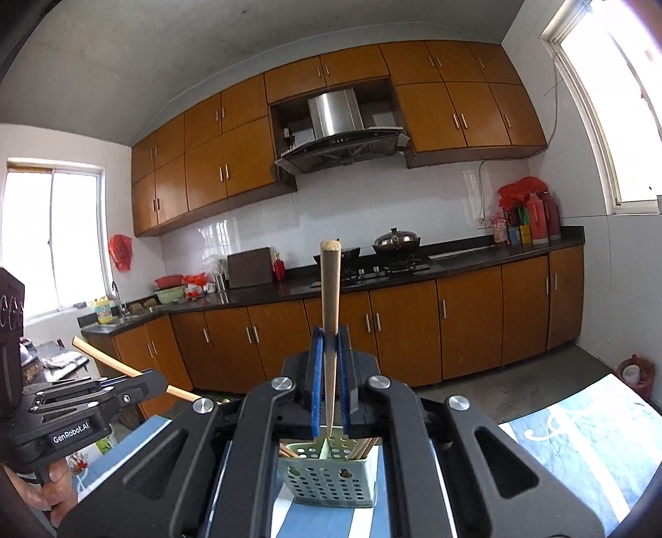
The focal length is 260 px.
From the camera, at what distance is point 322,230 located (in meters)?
1.982

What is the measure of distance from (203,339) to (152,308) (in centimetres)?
67.7

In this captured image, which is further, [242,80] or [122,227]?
[122,227]

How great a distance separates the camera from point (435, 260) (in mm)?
1632

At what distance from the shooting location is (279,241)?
2063 millimetres

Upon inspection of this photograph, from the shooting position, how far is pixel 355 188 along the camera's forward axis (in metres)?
1.898

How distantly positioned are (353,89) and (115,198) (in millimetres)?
2320

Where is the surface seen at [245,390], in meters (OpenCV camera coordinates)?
(-0.621, 0.894, 1.653)

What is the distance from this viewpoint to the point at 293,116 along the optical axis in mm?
1809

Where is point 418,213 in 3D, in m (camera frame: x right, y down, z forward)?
(0.660, -0.420, 1.826)

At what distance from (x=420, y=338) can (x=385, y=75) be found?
1764 mm

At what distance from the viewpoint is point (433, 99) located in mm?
1350

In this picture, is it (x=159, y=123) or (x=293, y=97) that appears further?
(x=159, y=123)

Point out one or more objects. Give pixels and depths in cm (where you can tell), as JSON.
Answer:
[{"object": "tapered wooden stick", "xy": [329, 285]}, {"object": "holder", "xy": [326, 480], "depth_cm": 25.6}, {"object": "red bucket", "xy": [635, 372]}]

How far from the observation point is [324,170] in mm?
1928

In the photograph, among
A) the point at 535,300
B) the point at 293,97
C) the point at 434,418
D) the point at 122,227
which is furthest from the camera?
the point at 122,227

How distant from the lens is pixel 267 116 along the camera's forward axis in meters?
1.573

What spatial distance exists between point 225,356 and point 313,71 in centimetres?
217.0
